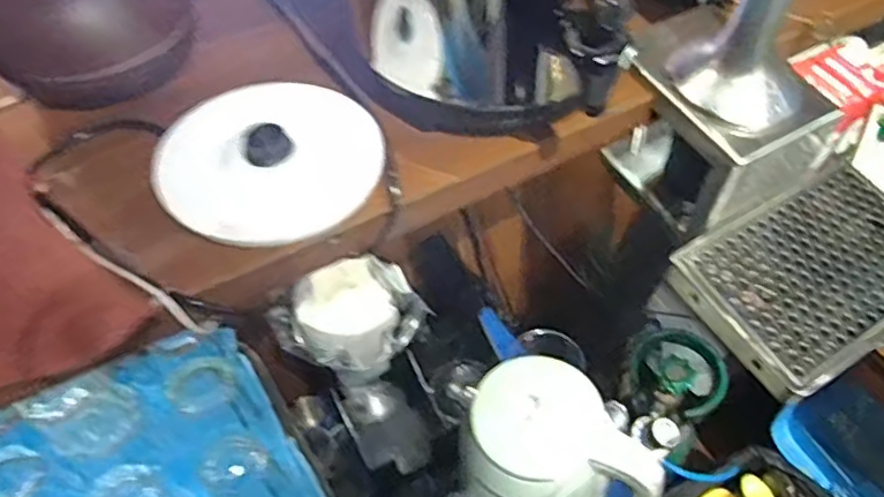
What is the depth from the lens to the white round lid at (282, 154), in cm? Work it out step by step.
Opposite edges: (149, 165), (385, 163)
Real span parallel to the image plane ≈ 17.7 cm
Span in the image = sqrt((385 - 149)^2 + (165 - 163)^2) = 236 px
Focal length ≈ 680 px
Distance = focal length * real span / span in the image = 680 * 17.7 / 236 = 51.0 cm
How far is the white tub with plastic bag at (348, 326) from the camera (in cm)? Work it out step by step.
Opposite edges: (302, 360), (397, 265)
Real span parallel to the image plane ≈ 15.9 cm
Span in the image = sqrt((397 - 302)^2 + (360 - 265)^2) = 134 px
Distance = focal length * real span / span in the image = 680 * 15.9 / 134 = 80.7 cm
